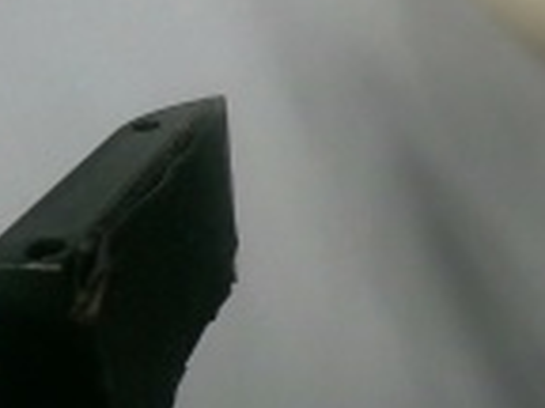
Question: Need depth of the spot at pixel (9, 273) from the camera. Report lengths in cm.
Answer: ~6.8 centimeters

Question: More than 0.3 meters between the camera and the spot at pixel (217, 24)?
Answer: No

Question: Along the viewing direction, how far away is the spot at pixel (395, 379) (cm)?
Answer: ~15.1 centimeters

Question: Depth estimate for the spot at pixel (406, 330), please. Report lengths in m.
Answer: ~0.148 meters

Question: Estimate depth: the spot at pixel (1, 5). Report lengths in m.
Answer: ~0.148 meters

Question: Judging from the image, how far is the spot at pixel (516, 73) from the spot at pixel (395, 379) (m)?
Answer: ~0.059 meters

